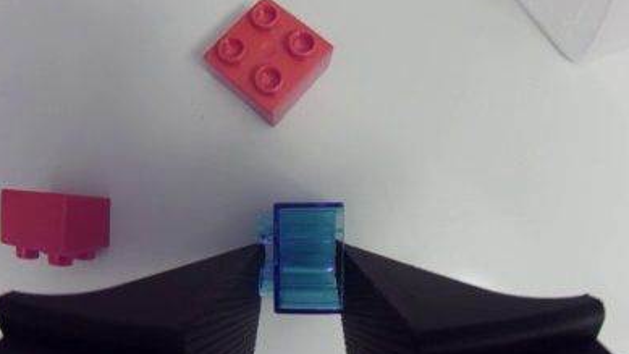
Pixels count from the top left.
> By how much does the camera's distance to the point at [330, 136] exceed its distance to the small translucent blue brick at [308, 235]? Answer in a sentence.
The point at [330, 136] is more remote from the camera than the small translucent blue brick at [308, 235] by 2.7 cm.
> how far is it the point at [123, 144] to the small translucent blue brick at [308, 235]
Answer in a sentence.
A straight line from the point at [123, 144] to the small translucent blue brick at [308, 235] would be 7.9 cm long.
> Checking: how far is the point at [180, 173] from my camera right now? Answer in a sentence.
The point at [180, 173] lies at roughly 12.8 cm from the camera.
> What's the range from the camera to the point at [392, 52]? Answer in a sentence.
The range from the camera to the point at [392, 52] is 13.8 cm.
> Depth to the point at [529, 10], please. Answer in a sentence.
Seen from the camera, the point at [529, 10] lies at a depth of 14.5 cm.
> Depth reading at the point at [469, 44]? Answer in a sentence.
Relative to the camera, the point at [469, 44] sits at a depth of 14.1 cm.
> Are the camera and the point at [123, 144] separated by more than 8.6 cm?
Yep
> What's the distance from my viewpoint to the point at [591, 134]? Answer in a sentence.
The point at [591, 134] is at a depth of 14.3 cm.
